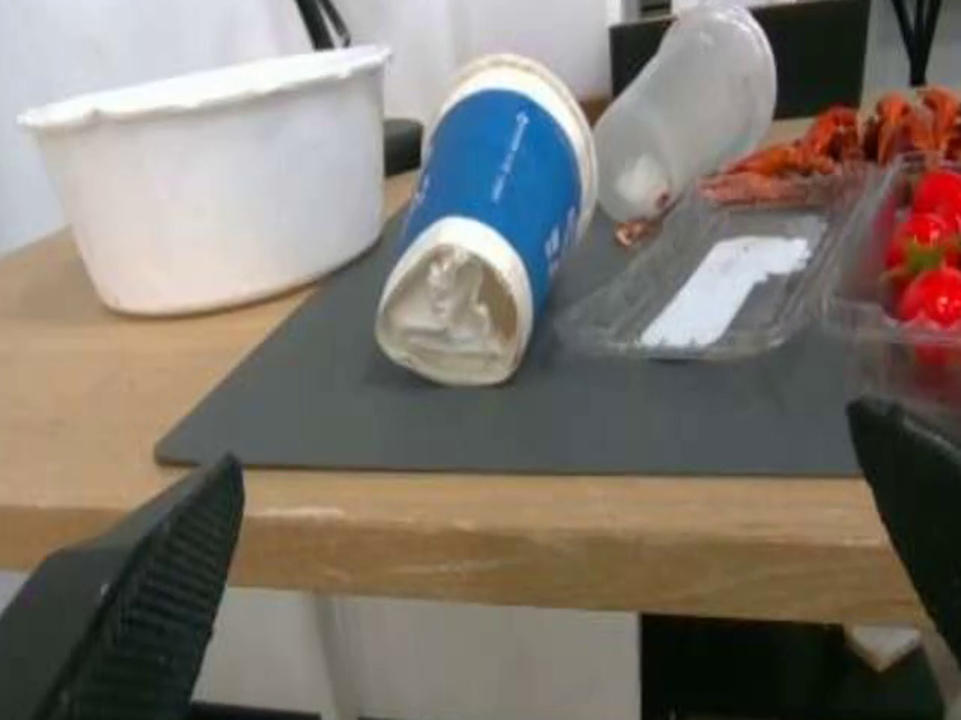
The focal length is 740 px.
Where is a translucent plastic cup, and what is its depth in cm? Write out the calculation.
Position in the image: (687, 109)
Edges: (612, 219), (759, 25)
Size in the image = sqrt((759 - 612)^2 + (219 - 25)^2) = 243 px
Actual size ≈ 15.7 cm
Distance from the camera = focal length * actual size / size in the image = 740 * 15.7 / 243 = 47.8 cm
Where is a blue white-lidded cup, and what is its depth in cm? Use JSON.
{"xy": [491, 237], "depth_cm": 28.5}
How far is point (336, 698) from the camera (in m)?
1.154
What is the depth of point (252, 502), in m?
0.258
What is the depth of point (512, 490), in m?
0.242
